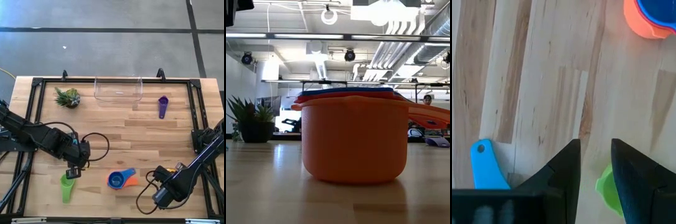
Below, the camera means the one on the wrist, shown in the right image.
Say how far the tool tip is from the light blue handle located at [487, 168]. A rough figure will do. Reply in plain English.
The separation between the fingertips and the light blue handle located at [487, 168] measures 20 centimeters.
